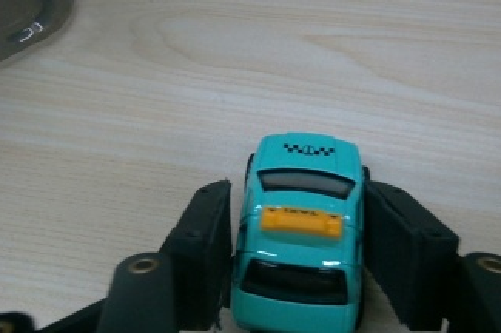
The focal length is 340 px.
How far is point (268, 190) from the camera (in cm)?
8.8
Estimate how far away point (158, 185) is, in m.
0.129
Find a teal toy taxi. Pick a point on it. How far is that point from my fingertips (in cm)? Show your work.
Where the fingertips would meet: pixel (294, 204), depth ≈ 11.2 cm
Teal toy taxi: pixel (296, 273), depth ≈ 8.0 cm
Forward = object depth − fingertip depth = 8.0 − 11.2 = -3.2 cm
Right of the fingertips ≈ -0.2 cm
Down from the fingertips ≈ 1.5 cm
Distance = √(forward² + right² + down²) = √((-3.2)² + (-0.2)² + 1.5²) = 3.5 cm
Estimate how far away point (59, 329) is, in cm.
5.9
